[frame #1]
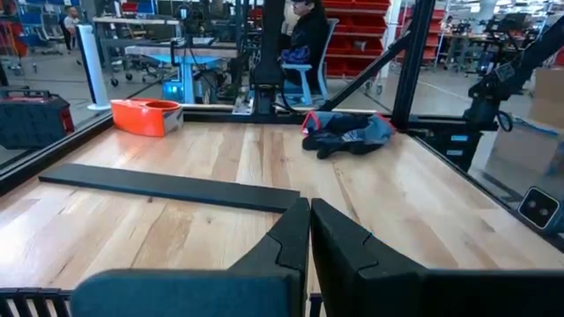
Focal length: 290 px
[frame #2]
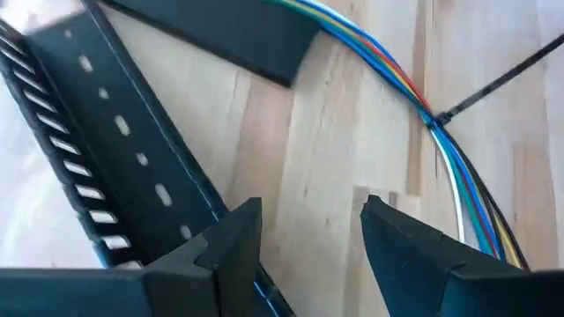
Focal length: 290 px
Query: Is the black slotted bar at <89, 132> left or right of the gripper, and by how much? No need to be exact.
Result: left 13 cm
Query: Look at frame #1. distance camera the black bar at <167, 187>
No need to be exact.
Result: 43 cm
